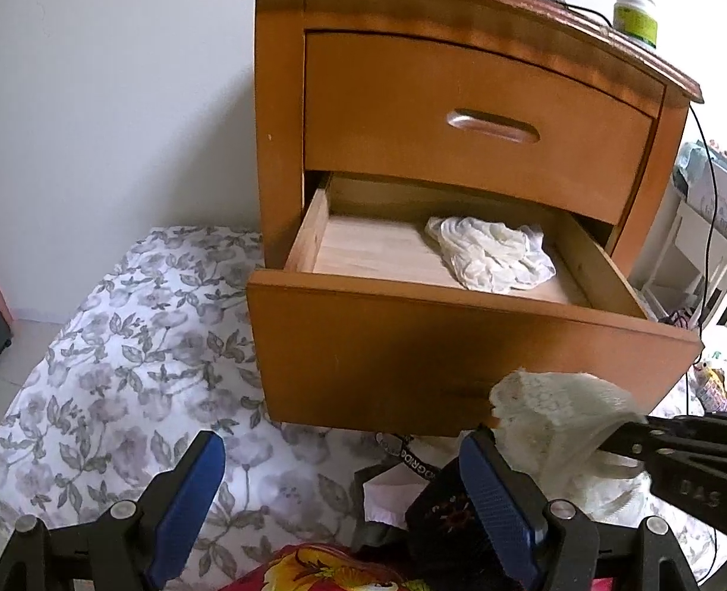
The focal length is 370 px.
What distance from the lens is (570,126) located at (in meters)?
0.308

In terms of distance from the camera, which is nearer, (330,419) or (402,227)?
(330,419)

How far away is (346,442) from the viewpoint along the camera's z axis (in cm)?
41.3

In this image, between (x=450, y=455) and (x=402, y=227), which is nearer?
(x=450, y=455)

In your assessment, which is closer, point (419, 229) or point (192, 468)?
point (192, 468)

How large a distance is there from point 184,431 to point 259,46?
0.444 meters

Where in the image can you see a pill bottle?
(635, 12)

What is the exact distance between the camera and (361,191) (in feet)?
1.596

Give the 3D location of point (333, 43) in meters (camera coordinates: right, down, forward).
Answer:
(-0.023, -0.236, 0.280)

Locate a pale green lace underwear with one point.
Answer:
[555, 412]

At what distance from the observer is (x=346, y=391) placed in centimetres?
26.6

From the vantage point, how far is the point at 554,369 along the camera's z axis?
0.792ft

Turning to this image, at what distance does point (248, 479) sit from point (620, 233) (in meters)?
0.534

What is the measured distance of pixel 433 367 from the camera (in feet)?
0.805

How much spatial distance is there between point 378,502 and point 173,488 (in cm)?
24.8

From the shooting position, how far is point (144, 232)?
84.4cm

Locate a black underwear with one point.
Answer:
(447,531)

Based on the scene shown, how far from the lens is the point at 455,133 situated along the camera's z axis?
33.2 cm

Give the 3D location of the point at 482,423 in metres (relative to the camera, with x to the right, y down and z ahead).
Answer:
(0.102, 0.105, 0.283)

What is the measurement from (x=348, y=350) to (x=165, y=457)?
30.5cm
